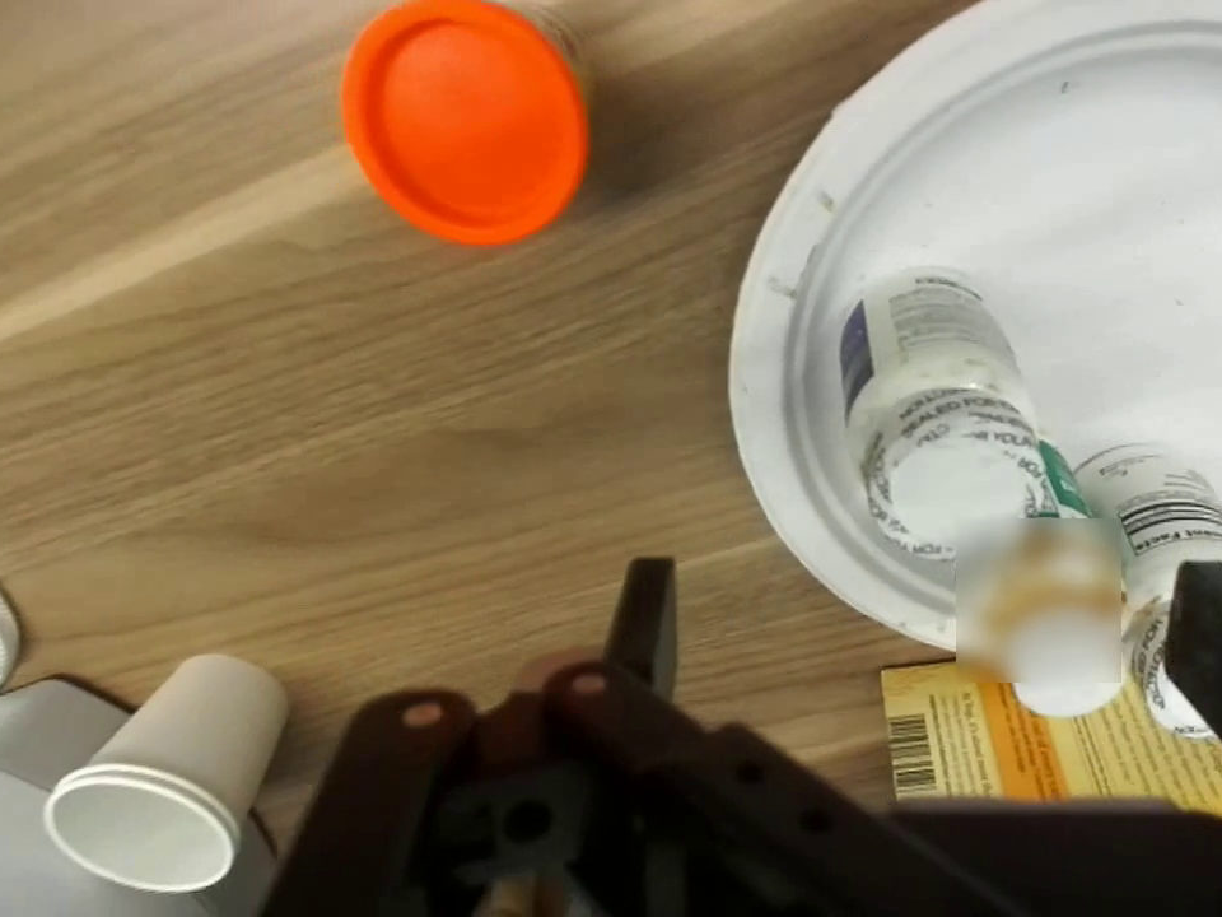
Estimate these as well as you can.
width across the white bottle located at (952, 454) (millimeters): 43
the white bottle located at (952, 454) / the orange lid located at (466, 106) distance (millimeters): 126
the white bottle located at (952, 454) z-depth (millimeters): 203
